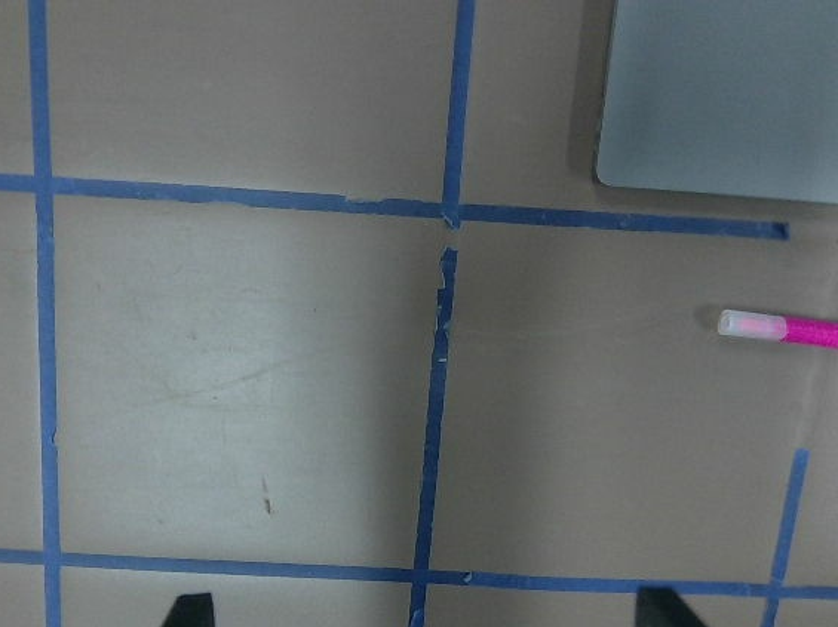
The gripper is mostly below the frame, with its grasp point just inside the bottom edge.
How far must the end effector travel sideways and vertically to aim directly at the notebook @ (720,89)? A rough figure will do. Say it as you would aloud.
=> Right nineteen centimetres, up eighteen centimetres
Operator check: the pen @ (779,328) left or right of TCP?
=> Right
Work out how far the pen @ (779,328) is from the camera's viewpoint. A rough figure will do. Say it as you would aloud.
=> Forty-two centimetres
How far in the gripper's pointing direction does the notebook @ (720,89) lie beyond the fingertips? A rough figure will do. Say it as you would aloud.
=> Twenty-six centimetres
